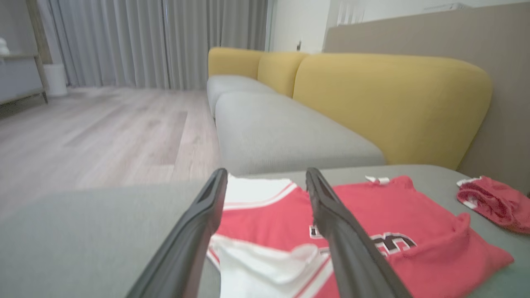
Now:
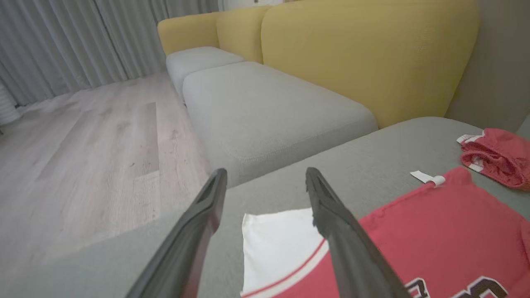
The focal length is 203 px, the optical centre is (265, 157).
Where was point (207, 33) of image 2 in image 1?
[249, 66]
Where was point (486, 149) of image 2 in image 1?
[481, 190]
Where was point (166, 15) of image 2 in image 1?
[218, 45]
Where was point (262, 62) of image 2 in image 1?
[292, 96]
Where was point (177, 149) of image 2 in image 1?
[196, 152]
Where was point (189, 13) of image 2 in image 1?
[238, 46]
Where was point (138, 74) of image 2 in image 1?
[180, 86]
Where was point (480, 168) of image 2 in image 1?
[474, 206]
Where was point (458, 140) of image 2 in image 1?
[458, 183]
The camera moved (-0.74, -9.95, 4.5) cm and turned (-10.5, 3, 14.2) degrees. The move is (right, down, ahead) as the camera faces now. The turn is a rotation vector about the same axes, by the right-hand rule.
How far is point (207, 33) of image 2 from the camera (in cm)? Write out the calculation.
Same point in image 1: (249, 66)
Lens distortion: small
With the camera's turn undone = (249, 66) rotated by (10.5, -3, -14.2) degrees = (207, 25)
Shift in y = 25 - 33 = -8 px, too small to triangulate
Depth by eye ≈ 227.7 cm
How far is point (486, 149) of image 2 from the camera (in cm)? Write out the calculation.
Same point in image 1: (481, 190)
Lens distortion: too large to triangulate
Depth by eye ≈ 36.6 cm
